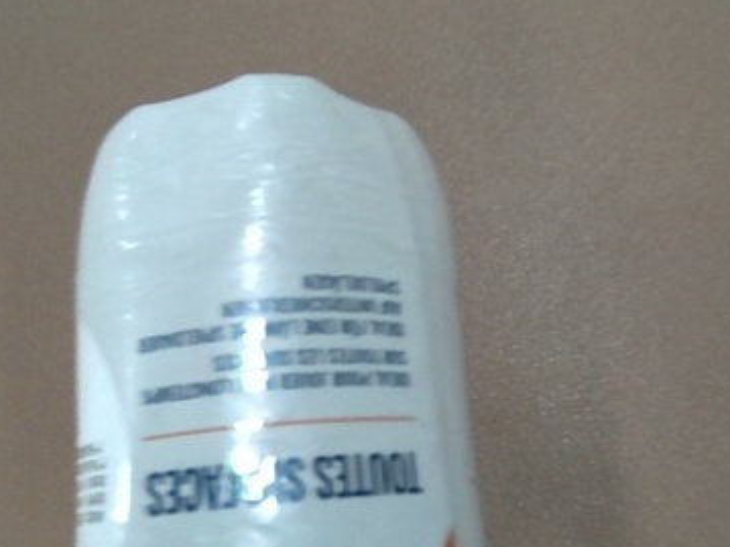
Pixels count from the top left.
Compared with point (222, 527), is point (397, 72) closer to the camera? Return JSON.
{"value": false}
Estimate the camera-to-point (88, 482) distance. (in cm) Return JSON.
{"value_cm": 11.4}
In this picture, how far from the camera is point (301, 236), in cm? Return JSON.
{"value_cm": 12.1}
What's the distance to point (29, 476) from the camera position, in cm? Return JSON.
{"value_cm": 19.3}
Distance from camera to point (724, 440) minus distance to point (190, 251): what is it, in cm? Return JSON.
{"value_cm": 4.9}
